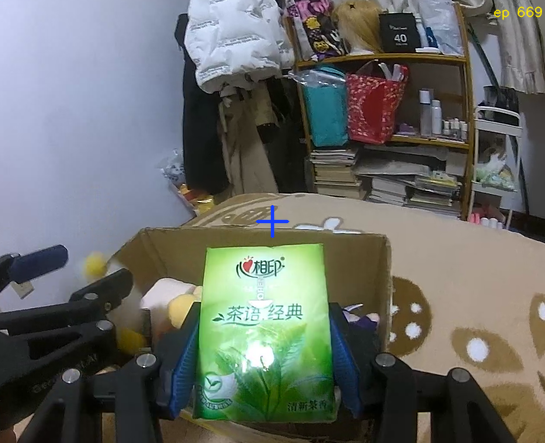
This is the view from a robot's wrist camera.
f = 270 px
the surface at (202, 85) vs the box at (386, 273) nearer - the box at (386, 273)
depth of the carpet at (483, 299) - 8.9 inches
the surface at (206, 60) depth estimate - 28.8 inches
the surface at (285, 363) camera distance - 3.4 inches
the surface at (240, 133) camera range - 43.3 inches
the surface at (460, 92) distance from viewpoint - 32.9 inches
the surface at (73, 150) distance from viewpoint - 33.7 inches
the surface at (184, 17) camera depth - 32.4 inches
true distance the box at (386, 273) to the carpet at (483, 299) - 7.5 inches
